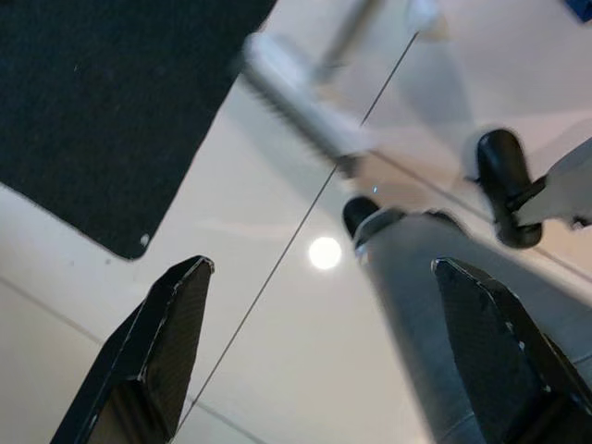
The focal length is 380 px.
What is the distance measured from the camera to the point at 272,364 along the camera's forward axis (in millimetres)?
698

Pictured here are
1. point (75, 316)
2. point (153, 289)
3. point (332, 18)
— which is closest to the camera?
point (153, 289)

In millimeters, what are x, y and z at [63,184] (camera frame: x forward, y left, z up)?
(703, 442, 63)

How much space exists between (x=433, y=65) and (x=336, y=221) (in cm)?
29.8

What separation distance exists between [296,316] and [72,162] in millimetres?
507

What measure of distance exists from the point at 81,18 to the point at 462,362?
81.6cm

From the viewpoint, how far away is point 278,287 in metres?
0.676

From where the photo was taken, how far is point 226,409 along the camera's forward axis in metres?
0.722

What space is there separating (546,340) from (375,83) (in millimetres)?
595

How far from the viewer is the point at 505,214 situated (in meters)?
0.595

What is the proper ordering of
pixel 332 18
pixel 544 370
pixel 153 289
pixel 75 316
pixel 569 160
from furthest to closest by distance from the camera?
pixel 75 316 > pixel 332 18 > pixel 569 160 > pixel 153 289 > pixel 544 370

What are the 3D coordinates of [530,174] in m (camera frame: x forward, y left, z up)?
(0.605, -0.384, 0.071)

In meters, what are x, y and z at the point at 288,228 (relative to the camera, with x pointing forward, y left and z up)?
(0.659, 0.015, -0.017)

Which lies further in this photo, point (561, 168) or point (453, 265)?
point (561, 168)

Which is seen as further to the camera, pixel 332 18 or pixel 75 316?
pixel 75 316

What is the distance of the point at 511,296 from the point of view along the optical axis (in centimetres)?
8.3

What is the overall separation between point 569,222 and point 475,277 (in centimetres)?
57.1

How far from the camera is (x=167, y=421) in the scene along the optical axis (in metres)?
0.075

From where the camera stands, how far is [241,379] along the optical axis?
0.710 metres

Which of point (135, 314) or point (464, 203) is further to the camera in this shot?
point (464, 203)

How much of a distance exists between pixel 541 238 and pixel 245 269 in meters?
0.502

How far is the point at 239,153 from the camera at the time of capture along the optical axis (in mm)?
650

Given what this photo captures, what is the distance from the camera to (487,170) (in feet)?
1.963
